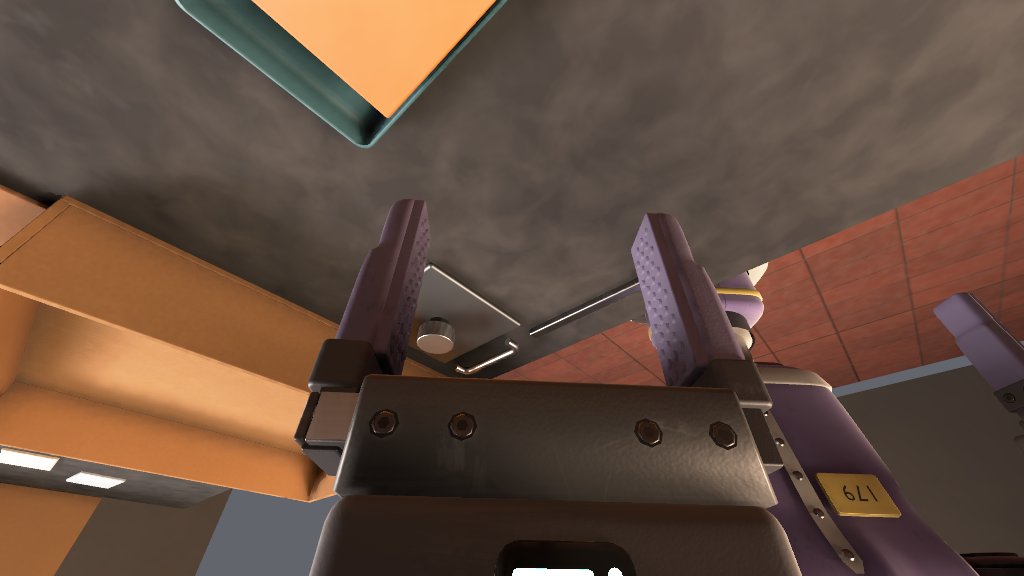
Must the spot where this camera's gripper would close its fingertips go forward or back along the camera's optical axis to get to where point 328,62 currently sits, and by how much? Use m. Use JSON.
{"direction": "forward", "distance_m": 0.099}

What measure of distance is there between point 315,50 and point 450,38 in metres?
0.078

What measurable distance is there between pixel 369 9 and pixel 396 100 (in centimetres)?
4.8

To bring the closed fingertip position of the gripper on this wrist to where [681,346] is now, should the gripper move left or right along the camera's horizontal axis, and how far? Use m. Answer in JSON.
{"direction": "right", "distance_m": 0.033}

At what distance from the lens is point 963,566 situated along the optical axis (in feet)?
1.118

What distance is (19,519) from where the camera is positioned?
3.765 ft

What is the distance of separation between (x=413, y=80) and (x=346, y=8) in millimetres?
46

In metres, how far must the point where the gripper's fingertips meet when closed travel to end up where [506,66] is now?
0.195

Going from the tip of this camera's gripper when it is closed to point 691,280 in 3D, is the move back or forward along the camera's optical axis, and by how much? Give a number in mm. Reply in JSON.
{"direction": "back", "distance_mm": 25}

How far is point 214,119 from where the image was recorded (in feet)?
0.988

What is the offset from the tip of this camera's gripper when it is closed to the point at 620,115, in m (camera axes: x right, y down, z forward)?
(0.075, -0.110, 0.167)

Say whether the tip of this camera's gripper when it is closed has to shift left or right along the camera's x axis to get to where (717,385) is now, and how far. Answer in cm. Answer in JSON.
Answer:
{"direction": "right", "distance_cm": 3.7}

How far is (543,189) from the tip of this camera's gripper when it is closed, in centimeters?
23.0

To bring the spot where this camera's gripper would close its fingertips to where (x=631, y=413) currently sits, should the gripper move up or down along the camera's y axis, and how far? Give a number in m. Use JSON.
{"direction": "down", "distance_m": 0.042}

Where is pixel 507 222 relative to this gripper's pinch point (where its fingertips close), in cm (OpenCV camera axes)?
(-1.2, -4.3, 24.8)

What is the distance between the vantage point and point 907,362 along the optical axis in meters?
2.035

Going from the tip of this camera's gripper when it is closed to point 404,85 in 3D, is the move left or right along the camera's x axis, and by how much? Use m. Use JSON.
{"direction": "left", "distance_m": 0.073}

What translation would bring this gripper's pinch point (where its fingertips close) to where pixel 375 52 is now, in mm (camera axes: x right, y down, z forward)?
(-86, -115, 95)

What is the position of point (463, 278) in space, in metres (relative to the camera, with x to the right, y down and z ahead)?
(-0.055, -0.011, 0.439)

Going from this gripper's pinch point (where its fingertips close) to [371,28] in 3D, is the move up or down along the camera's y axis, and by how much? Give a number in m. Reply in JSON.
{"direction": "up", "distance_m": 0.122}
